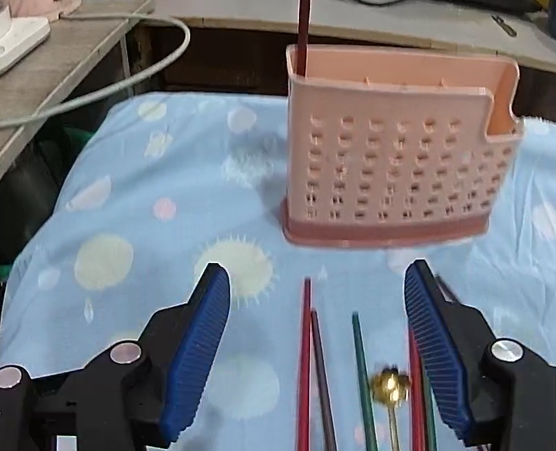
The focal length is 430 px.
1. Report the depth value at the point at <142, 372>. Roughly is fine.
3 in.
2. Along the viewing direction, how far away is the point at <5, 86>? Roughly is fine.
16 in, roughly.
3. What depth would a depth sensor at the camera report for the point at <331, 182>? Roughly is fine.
It's 12 in away.
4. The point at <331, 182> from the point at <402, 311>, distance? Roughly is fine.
That's roughly 4 in.
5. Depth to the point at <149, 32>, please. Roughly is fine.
I'd estimate 29 in.
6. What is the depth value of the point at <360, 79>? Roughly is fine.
Somewhere near 12 in.
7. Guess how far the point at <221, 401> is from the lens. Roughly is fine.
Somewhere near 10 in.
